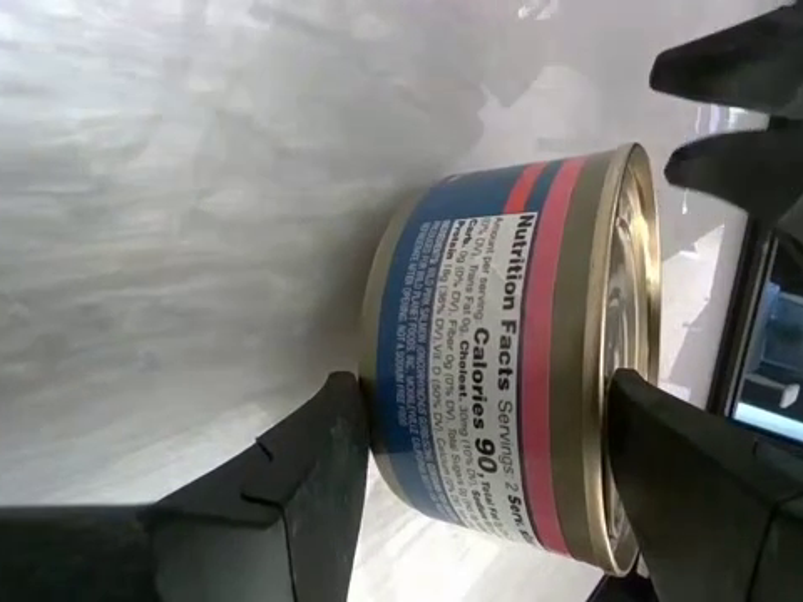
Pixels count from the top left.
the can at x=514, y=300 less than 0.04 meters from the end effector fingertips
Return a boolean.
True
